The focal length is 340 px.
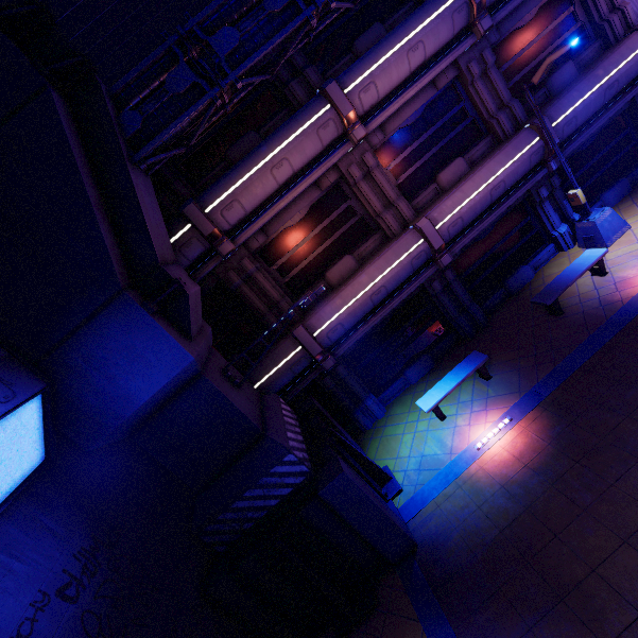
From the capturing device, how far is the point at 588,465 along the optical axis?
22.2ft

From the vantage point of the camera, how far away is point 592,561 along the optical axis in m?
5.64

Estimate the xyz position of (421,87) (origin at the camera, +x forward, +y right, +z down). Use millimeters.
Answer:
(10326, 3121, -7009)

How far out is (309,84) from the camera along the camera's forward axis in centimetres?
993

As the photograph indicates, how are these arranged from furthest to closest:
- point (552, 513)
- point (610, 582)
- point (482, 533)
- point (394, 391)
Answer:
point (394, 391) > point (482, 533) > point (552, 513) > point (610, 582)

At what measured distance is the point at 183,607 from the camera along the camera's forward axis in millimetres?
6418

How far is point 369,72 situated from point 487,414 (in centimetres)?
999

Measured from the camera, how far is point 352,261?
1126 cm

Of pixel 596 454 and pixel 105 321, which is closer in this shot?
pixel 105 321

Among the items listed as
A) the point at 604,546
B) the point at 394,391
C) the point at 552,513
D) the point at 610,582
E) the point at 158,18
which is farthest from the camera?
the point at 394,391

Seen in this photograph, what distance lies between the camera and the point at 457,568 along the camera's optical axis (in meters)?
6.89

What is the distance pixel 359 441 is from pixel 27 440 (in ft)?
30.6

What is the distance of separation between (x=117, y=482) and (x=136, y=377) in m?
2.69

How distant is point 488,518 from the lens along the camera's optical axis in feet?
23.7

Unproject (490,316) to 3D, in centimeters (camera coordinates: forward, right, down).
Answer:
(1259, 636, -7)

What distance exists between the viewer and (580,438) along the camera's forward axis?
7.25 meters

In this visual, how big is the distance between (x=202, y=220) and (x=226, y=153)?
235 centimetres

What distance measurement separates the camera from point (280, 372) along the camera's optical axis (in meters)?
10.5

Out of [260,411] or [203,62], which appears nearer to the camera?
[203,62]

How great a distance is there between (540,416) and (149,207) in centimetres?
1013

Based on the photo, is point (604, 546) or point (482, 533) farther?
point (482, 533)

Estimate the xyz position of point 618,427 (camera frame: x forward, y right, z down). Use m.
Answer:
(6.93, 6.09, 2.21)

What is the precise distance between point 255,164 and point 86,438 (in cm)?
763
